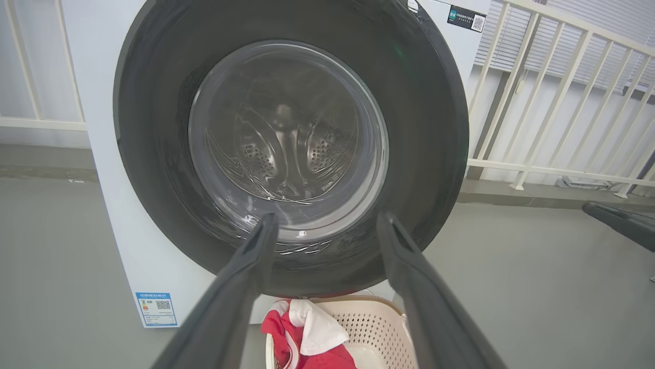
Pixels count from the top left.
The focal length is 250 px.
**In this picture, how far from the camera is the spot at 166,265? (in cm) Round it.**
49 cm

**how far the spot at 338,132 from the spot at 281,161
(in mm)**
124 mm

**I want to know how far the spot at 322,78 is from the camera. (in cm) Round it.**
40 cm

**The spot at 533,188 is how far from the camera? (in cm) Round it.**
149 cm

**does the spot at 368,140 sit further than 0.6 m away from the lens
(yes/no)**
no

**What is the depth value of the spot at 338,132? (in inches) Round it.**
18 in

